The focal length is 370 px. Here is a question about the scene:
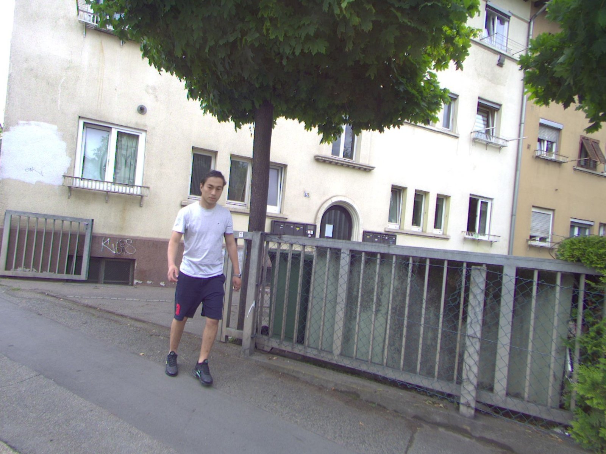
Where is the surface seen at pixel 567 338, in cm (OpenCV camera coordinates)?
(193, 78, 284)

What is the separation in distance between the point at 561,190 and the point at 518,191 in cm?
228

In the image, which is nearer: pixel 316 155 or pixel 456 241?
pixel 316 155

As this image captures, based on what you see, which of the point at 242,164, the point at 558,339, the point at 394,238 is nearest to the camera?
the point at 558,339

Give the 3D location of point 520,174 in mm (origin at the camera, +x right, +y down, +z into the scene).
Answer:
(7216, -1655, 12948)

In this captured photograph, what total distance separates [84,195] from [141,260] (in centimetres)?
159

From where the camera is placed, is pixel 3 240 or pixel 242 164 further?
pixel 242 164

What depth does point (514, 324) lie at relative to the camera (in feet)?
9.43

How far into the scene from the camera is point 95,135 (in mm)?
7133

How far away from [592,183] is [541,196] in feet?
9.23

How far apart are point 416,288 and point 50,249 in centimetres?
638

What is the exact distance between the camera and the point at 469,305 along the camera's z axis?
3101 millimetres

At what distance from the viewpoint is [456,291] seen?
3199 millimetres

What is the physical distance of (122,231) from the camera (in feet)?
23.6

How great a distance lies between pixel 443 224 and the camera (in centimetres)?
1159

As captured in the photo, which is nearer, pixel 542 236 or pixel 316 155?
pixel 316 155

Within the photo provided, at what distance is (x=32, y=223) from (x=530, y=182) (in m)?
14.3

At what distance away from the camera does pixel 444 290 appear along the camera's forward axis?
324 cm

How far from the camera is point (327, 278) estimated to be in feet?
11.8

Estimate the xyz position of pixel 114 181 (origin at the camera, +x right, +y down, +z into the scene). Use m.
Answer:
(-3.76, -0.87, 7.27)

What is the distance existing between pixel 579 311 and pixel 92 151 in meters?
7.74

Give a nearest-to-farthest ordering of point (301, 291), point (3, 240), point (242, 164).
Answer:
1. point (301, 291)
2. point (3, 240)
3. point (242, 164)

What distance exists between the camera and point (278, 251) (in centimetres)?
377
